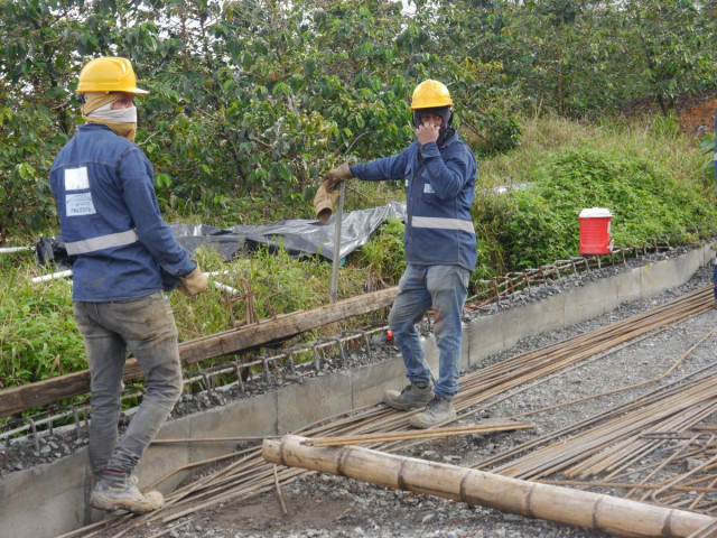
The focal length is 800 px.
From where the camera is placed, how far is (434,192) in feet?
17.3

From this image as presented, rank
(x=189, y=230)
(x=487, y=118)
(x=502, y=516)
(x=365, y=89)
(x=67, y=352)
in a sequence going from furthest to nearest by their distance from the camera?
(x=487, y=118), (x=365, y=89), (x=189, y=230), (x=67, y=352), (x=502, y=516)

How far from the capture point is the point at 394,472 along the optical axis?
410cm

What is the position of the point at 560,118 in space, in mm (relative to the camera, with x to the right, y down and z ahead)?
(3481, -2594, 13773)

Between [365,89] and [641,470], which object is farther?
[365,89]

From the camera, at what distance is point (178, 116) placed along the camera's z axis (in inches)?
324

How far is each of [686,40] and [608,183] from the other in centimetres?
595

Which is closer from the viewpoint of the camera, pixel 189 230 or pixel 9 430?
pixel 9 430

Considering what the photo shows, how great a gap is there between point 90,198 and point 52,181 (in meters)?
0.33

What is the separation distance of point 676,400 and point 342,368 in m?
2.31

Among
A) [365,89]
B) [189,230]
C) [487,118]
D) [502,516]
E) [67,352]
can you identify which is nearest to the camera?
[502,516]

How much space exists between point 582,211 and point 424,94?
404 cm

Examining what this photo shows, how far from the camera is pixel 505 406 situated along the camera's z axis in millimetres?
5863

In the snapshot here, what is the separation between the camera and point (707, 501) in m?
3.74

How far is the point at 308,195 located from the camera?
25.6 feet

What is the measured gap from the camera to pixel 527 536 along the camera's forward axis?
12.3 ft

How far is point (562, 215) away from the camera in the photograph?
9.04 m

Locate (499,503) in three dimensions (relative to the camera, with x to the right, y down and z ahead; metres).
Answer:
(0.66, 1.11, 3.77)

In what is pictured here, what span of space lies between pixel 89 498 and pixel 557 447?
8.65 ft

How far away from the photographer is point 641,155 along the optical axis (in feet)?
36.9

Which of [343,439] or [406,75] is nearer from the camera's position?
[343,439]

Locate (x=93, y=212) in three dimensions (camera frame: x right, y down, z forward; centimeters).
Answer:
(-136, -29, 412)

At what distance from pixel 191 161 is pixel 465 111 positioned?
4.98 m
